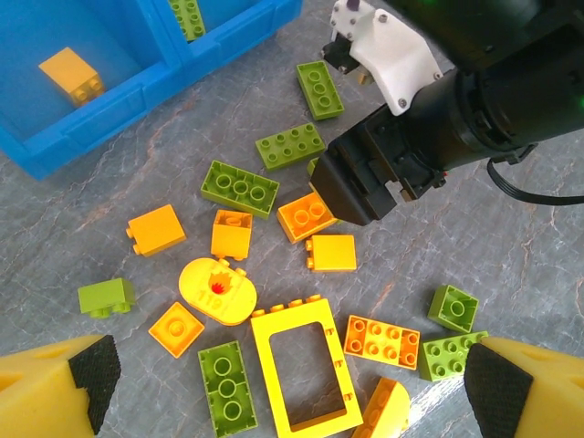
**Question:** closest to cam between the orange brick at (71, 73) and the green brick at (187, 14)?
**Answer:** orange brick

**Question:** I'd like to know which is nearer the camera: the spot at (245, 57) or the spot at (529, 391).
**Answer:** spot at (529, 391)

**Question:** is the camera less than 70 cm away from the spot at (133, 59)
**Answer:** yes

